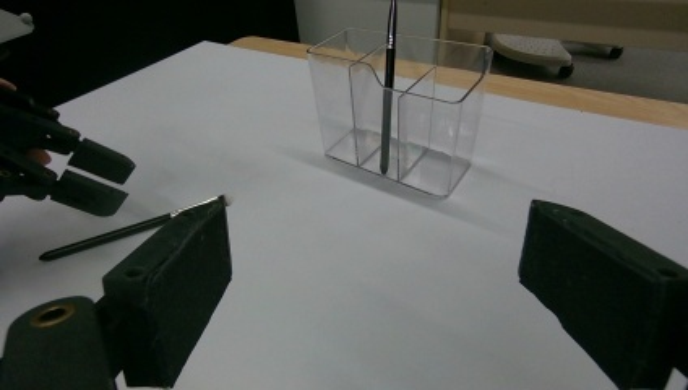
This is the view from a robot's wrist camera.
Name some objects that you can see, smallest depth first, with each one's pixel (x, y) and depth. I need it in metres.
1. black paintbrush: [387, 106], 0.257 m
2. black paintbrush: [85, 244], 0.279 m
3. clear plastic organizer: [437, 93], 0.289 m

